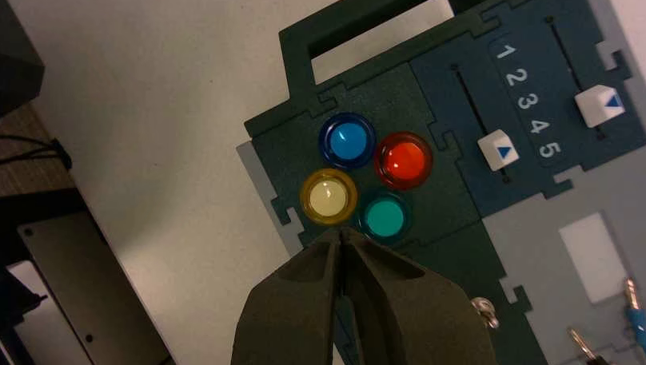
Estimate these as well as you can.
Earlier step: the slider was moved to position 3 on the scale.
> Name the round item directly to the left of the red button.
a blue button
> How far from the camera would you say point (251,244) is (cm)?
29.0 cm
> What distance separates the point seen at (92,293) from the camera (cm)?
43.2 cm
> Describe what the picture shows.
A dark gripper reaches over a task board with four coloured round buttons and two white sliders beside a number scale, on a pale surface.
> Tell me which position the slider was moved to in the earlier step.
position 3
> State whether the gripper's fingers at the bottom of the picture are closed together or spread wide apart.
closed together
